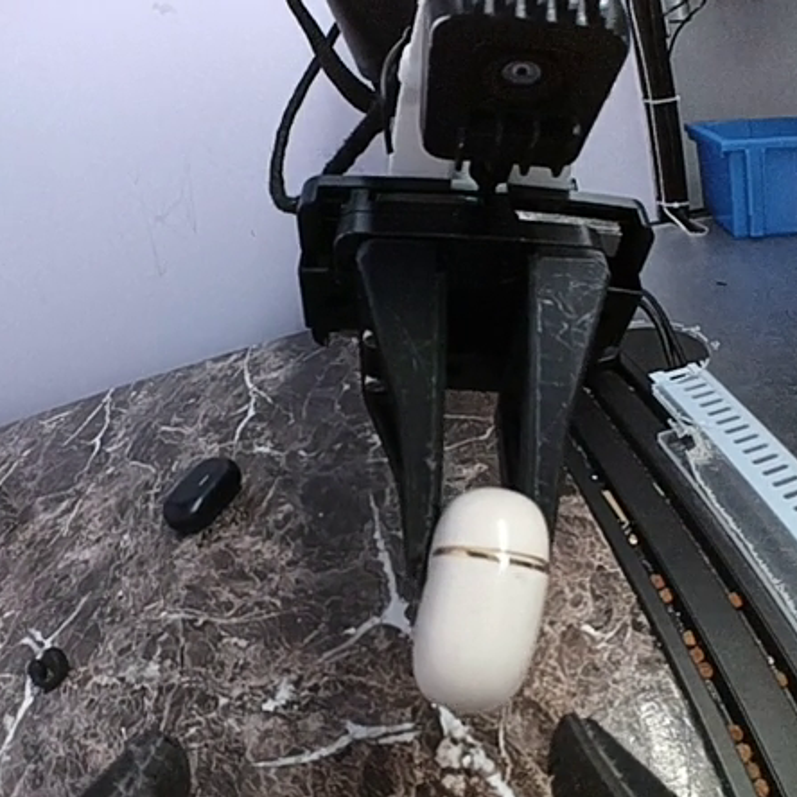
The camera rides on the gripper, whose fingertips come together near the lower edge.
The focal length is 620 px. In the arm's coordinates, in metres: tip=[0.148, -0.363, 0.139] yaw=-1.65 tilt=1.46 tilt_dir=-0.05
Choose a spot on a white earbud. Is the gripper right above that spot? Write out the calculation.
White earbud: pixel (485, 593)
Going straight down, the gripper lands: below the image
Error right in the image ≈ 0.023 m
Error up in the image ≈ 0.022 m
Image right, in the arm's axes = (cos(yaw), sin(yaw)) = (cos(-1.65), sin(-1.65)) = (-0.079, -0.997)
Image up, in the arm's axes = (-sin(yaw), cos(yaw)) = (0.997, -0.079)
Move = error right · image right + error up · image up = 0.023 · (-0.079, -0.997) + 0.022 · (0.997, -0.079) = (0.020, -0.025) m
New position = tip + move = (0.148, -0.363) + (0.020, -0.025) = (0.168, -0.388) m
Distance to move = √(0.020² + (-0.025)²) = 0.032 m
Lined up (within 0.02 m)? 0.032 ≥ 0.02, so no
